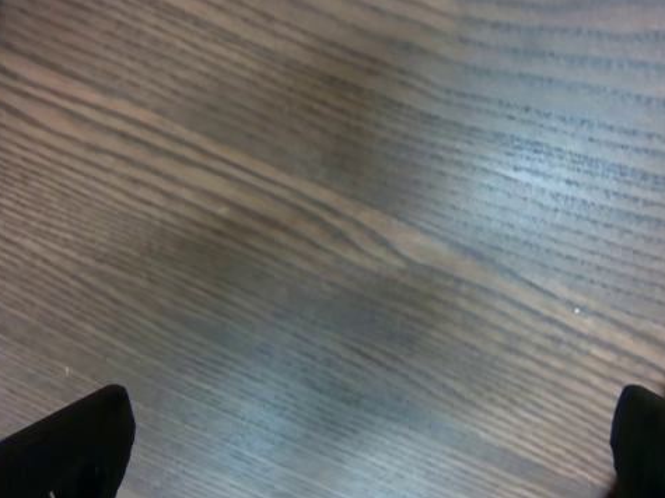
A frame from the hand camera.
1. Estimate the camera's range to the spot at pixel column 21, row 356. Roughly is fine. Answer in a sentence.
The camera is separated from the spot at pixel column 21, row 356 by 21 centimetres.
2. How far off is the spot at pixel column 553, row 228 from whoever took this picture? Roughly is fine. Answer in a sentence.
From where the picture was taken, the spot at pixel column 553, row 228 is about 17 centimetres away.
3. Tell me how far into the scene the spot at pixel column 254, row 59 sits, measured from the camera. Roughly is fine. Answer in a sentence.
The estimated depth of the spot at pixel column 254, row 59 from the camera is 18 centimetres.
